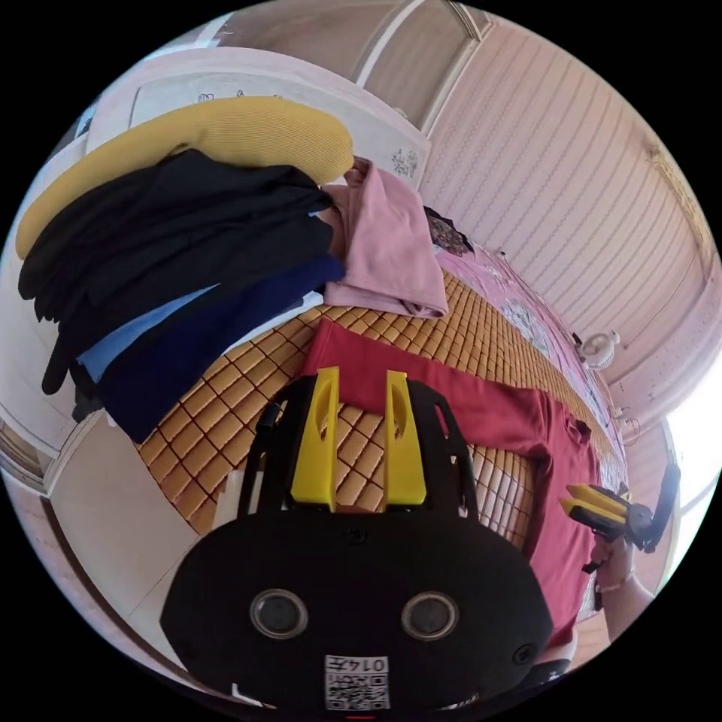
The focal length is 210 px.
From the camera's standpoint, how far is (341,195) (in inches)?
11.43

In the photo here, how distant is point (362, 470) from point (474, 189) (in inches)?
68.94

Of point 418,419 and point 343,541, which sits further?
point 418,419

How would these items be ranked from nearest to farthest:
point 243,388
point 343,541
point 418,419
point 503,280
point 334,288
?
1. point 343,541
2. point 418,419
3. point 243,388
4. point 334,288
5. point 503,280

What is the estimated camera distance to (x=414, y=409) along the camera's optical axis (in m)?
0.09

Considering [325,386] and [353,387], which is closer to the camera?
[325,386]

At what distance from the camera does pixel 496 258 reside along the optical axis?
120.3cm

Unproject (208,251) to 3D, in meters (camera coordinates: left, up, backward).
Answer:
(0.103, 0.076, -0.104)

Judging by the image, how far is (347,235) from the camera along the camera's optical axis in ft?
0.87

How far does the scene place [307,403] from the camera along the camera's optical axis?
92mm

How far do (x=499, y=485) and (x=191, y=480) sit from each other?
361 millimetres

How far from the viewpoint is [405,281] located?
0.968ft

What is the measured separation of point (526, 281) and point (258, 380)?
1.88 metres

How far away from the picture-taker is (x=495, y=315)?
0.55 m

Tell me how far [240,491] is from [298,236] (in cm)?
17.8

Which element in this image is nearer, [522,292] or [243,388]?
[243,388]

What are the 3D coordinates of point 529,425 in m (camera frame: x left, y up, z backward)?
(-0.283, -0.100, -0.294)

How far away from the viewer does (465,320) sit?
1.441ft

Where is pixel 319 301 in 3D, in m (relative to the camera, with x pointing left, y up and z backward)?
(0.061, 0.088, -0.269)

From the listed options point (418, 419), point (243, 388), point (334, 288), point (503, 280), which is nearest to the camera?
point (418, 419)

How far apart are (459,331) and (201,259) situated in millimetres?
419

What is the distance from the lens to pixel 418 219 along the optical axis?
333mm

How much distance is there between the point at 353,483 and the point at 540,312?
1337mm
